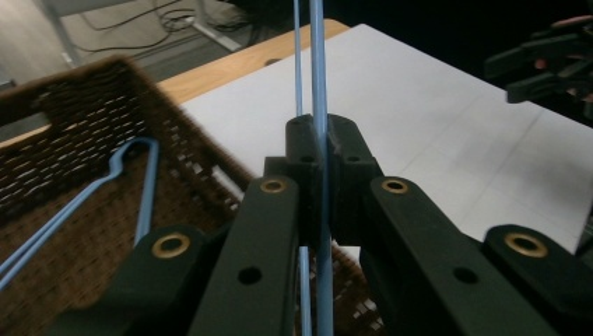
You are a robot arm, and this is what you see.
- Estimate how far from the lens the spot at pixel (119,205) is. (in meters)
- 0.33 meters
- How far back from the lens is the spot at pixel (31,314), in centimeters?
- 25 centimeters
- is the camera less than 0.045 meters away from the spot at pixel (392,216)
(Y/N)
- N
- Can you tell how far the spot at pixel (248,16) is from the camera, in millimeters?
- 2099 millimeters
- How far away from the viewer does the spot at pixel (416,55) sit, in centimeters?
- 61 centimeters
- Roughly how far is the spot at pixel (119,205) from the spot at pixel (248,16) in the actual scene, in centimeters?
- 209 centimeters
